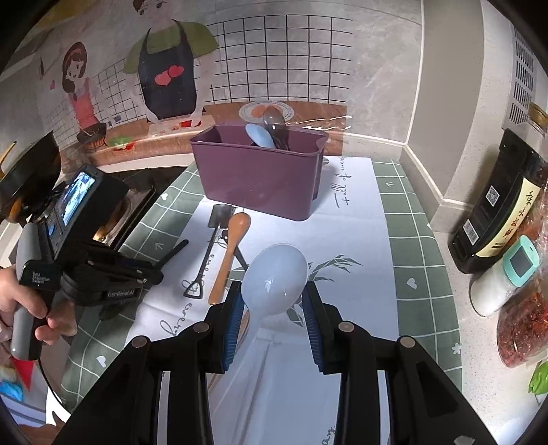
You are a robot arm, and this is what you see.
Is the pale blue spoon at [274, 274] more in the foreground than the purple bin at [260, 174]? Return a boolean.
True
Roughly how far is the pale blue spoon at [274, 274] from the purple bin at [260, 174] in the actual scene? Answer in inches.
Approximately 6.5 inches.
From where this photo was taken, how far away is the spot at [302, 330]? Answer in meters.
Looks like 0.195 meters.
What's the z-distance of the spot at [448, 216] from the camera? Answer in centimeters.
It's about 24.8 centimeters away.
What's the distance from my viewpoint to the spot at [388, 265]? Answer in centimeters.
That's 23.9 centimeters.
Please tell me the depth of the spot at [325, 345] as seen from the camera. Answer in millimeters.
About 68 millimeters.
